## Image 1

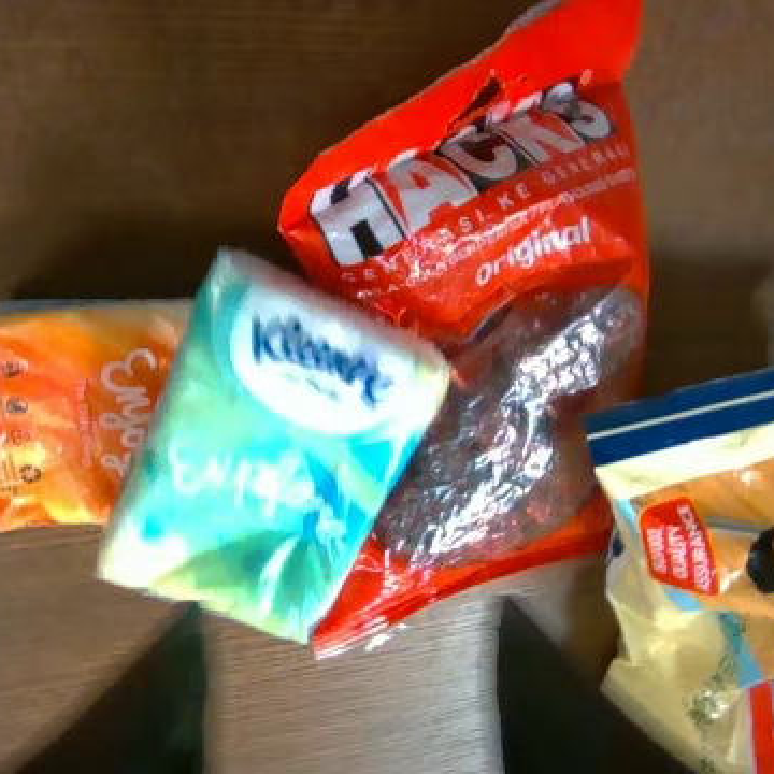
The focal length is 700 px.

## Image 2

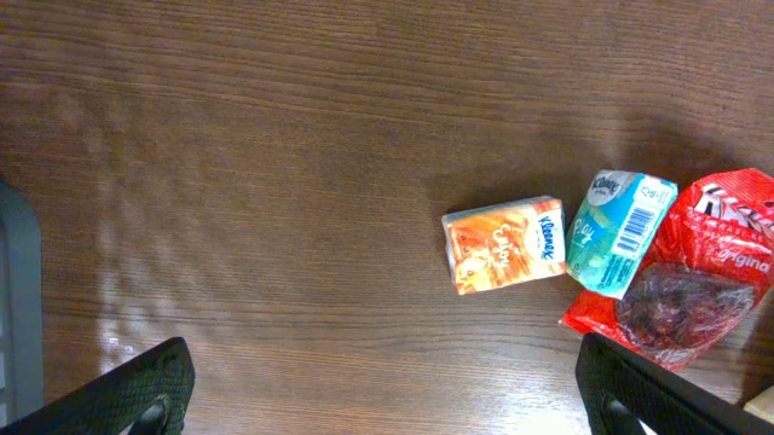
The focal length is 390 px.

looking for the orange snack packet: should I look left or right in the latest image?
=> right
